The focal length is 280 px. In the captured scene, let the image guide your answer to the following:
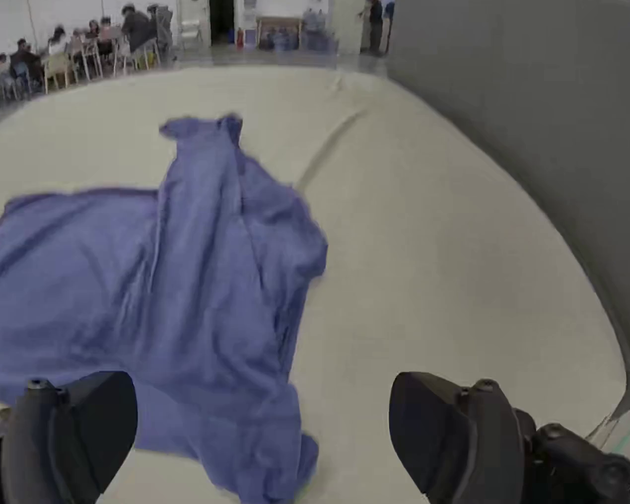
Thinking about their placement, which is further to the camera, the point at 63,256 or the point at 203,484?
the point at 63,256

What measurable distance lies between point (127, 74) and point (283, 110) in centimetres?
474.3

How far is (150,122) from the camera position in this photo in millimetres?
569

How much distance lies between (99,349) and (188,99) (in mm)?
766

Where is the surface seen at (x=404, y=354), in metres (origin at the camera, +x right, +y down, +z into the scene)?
(0.090, 0.098, 0.257)

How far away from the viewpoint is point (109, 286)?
0.815 feet

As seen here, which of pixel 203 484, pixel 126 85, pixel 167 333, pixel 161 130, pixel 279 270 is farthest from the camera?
pixel 126 85

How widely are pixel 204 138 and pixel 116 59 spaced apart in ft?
17.08

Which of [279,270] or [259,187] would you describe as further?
[259,187]

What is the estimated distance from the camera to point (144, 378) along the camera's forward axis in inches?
8.02

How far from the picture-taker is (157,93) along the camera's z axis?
0.76 metres

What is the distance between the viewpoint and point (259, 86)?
828mm

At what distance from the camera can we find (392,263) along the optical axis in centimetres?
33.7

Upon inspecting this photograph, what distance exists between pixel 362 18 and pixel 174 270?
755.7cm

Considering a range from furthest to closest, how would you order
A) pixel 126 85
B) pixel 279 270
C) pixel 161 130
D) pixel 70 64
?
pixel 70 64
pixel 126 85
pixel 161 130
pixel 279 270

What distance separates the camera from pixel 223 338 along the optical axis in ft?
0.80

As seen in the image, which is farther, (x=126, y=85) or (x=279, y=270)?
(x=126, y=85)

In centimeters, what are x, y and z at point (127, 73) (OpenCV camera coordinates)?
(-303.6, -308.3, 338.6)

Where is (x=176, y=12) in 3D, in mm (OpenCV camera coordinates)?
(-2896, -5610, 4372)

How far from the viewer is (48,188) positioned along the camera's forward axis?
1.167 feet

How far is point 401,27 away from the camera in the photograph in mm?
934

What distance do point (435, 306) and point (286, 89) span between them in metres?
0.81

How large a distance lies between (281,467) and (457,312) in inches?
9.52
